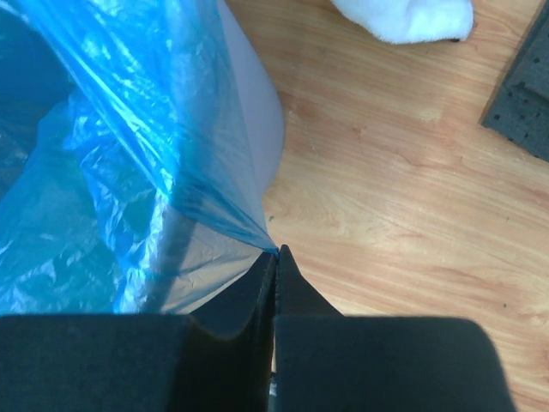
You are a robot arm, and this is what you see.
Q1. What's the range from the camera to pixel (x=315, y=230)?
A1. approximately 35.9 centimeters

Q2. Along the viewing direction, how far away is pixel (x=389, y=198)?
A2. approximately 34.1 centimeters

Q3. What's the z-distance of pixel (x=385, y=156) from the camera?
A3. approximately 33.6 centimeters

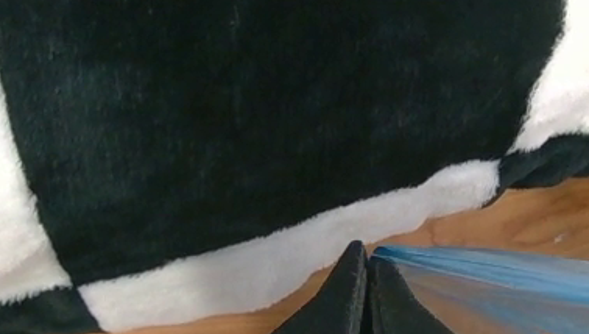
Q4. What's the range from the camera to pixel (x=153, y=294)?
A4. approximately 22.0 centimeters

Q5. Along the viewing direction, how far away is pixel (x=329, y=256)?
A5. approximately 24.5 centimeters

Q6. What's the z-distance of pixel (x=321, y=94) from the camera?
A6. approximately 17.8 centimeters

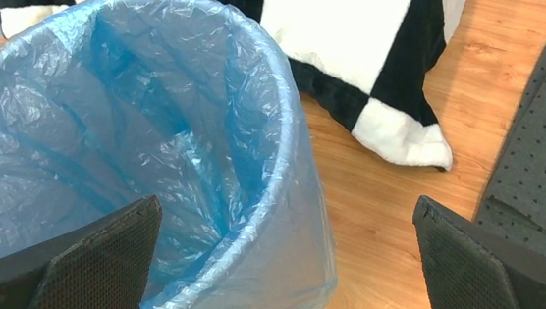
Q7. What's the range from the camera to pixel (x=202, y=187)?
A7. approximately 45.7 centimeters

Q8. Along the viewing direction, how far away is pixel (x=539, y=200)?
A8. approximately 42.9 centimeters

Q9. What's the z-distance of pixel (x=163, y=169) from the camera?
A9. approximately 44.3 centimeters

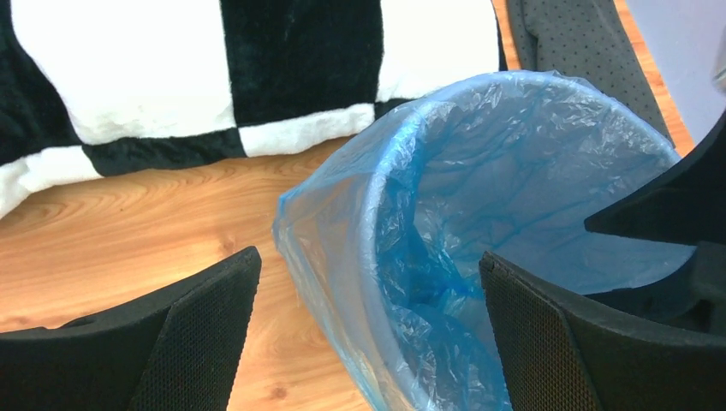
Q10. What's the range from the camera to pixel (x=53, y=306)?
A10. approximately 38.3 centimeters

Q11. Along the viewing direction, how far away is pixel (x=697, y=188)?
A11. approximately 19.1 centimeters

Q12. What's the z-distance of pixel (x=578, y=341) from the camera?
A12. approximately 7.9 centimeters

